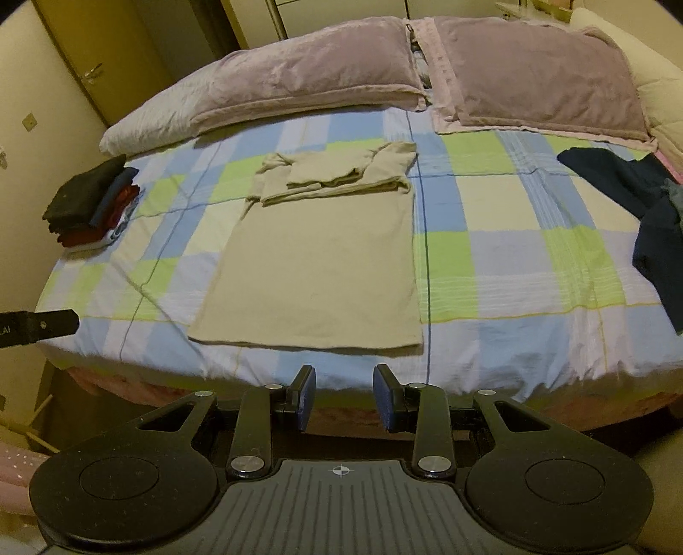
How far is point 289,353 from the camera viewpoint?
478 millimetres

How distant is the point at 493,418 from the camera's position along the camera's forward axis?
0.237 feet

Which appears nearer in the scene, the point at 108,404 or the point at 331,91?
the point at 331,91

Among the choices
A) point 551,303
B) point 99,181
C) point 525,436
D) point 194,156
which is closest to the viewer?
point 525,436

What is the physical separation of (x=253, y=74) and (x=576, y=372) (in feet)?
3.632

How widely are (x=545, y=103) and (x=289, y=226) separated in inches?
30.12

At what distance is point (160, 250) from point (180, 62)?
11.867ft

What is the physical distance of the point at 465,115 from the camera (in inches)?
26.70

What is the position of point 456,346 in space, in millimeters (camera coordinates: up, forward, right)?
(-67, 423, 163)

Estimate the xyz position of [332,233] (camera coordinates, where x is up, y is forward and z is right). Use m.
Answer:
(0.121, 0.584, -0.013)

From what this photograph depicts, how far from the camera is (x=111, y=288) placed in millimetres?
655

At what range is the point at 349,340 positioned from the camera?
465 mm

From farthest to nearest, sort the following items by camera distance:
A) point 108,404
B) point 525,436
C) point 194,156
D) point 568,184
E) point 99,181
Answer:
point 108,404
point 194,156
point 99,181
point 568,184
point 525,436

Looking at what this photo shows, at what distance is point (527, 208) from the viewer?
52.3 cm

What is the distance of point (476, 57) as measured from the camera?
0.640m

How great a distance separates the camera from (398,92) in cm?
74.2

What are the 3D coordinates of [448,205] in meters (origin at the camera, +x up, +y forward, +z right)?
(0.178, 0.567, 0.208)

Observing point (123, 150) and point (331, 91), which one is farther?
point (123, 150)

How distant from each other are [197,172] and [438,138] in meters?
0.689

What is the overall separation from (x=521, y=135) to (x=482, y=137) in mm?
115

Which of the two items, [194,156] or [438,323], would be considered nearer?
[438,323]

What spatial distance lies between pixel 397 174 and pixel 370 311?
0.305 m

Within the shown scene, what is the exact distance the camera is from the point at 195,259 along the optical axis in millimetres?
639
